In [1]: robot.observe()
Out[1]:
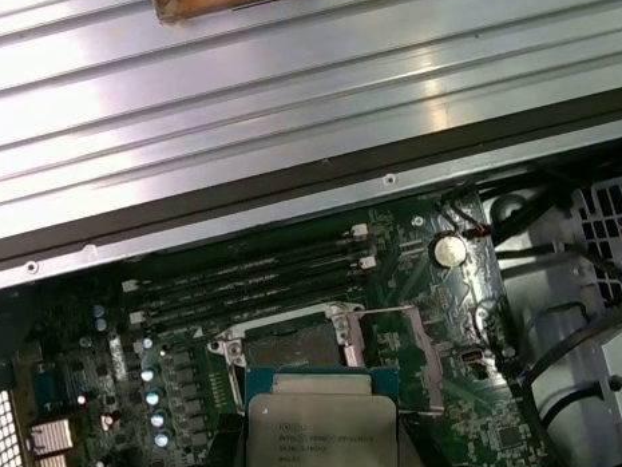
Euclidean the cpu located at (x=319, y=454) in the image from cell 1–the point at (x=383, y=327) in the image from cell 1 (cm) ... 19.6
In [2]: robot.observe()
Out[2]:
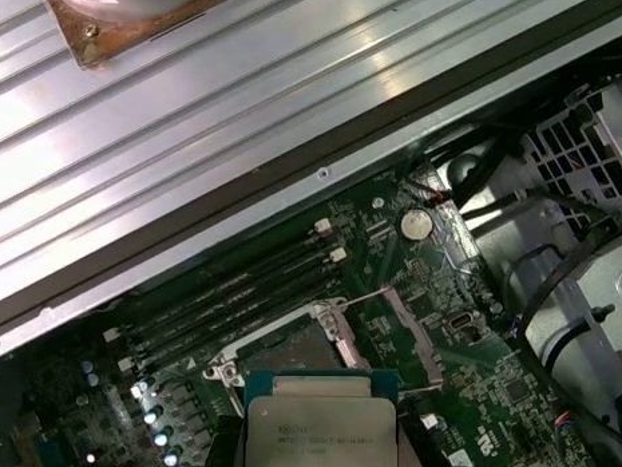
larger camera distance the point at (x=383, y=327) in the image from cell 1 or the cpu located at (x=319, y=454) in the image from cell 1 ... point at (x=383, y=327) in the image from cell 1
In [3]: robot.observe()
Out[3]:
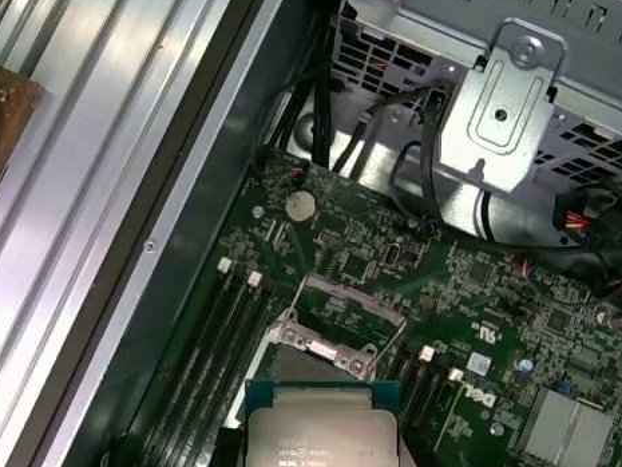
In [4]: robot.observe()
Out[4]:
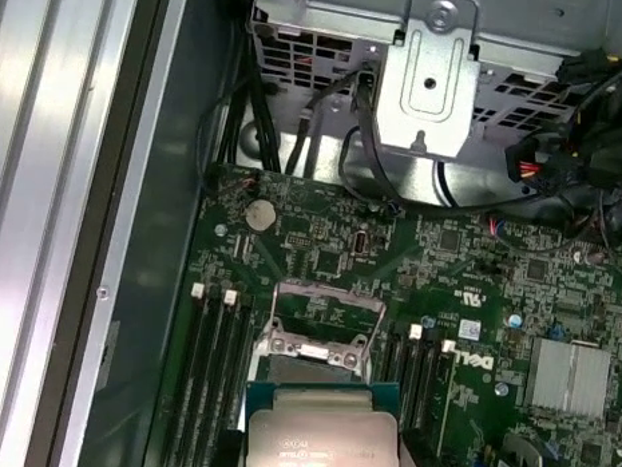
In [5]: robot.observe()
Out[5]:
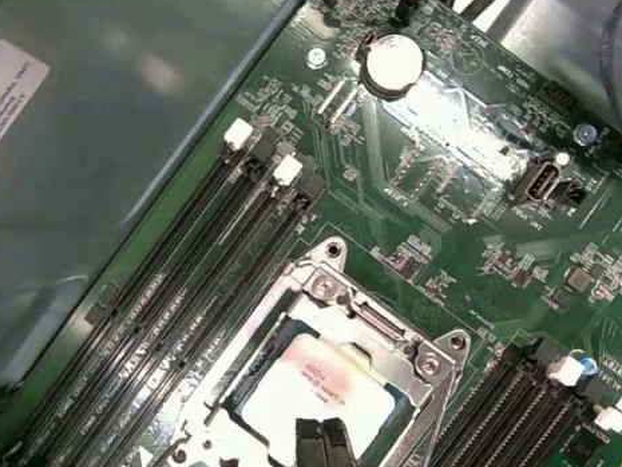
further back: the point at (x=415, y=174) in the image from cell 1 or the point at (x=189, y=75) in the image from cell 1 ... point at (x=189, y=75) in the image from cell 1
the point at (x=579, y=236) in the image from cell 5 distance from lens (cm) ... 19.4
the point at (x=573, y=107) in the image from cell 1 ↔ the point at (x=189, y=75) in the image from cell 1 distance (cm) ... 26.1
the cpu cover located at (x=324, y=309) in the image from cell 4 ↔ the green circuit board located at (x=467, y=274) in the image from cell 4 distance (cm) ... 9.5
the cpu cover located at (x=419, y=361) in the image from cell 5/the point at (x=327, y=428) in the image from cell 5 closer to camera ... point at (x=327, y=428) in the image from cell 5
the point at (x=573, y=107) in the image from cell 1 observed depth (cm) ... 20.1
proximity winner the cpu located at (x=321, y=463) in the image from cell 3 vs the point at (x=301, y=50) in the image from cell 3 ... cpu located at (x=321, y=463) in the image from cell 3
